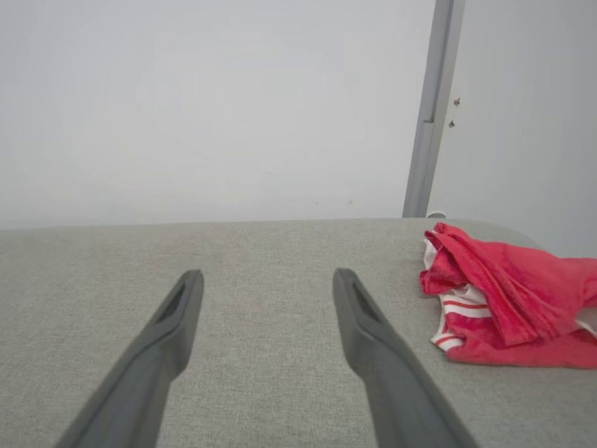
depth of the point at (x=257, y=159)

59.8 centimetres

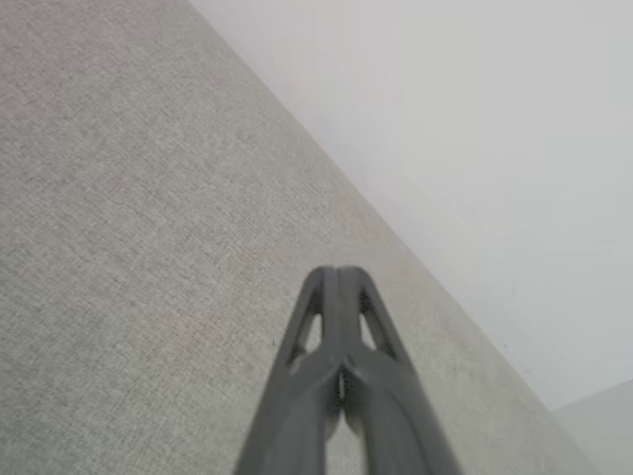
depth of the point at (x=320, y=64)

59.1 centimetres

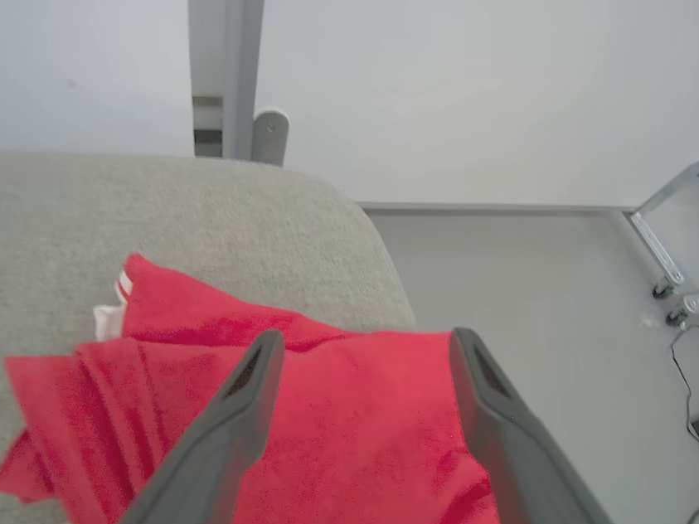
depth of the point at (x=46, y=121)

39.0 centimetres

